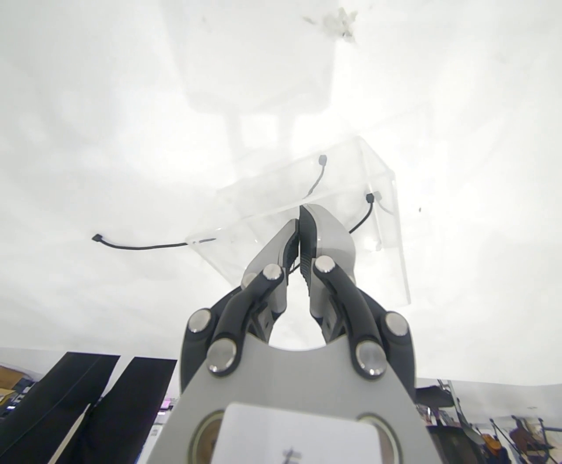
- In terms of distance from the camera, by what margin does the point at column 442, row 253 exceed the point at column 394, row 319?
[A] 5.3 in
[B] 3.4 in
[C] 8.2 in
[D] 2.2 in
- [B] 3.4 in
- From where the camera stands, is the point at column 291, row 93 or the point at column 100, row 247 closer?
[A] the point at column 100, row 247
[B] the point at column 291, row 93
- [B] the point at column 291, row 93
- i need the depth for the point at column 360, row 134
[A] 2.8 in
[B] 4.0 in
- [B] 4.0 in
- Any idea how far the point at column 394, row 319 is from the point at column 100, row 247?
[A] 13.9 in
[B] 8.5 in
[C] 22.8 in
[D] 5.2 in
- [B] 8.5 in
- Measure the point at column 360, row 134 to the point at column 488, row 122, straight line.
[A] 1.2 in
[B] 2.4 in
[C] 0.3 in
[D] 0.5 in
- [B] 2.4 in
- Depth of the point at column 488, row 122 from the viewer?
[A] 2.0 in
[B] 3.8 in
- [B] 3.8 in
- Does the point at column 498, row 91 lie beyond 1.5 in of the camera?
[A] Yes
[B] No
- [A] Yes
